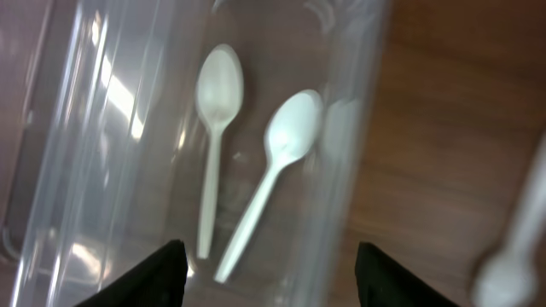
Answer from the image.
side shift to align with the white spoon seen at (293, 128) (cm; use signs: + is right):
1.6
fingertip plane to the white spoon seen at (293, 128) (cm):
12.8
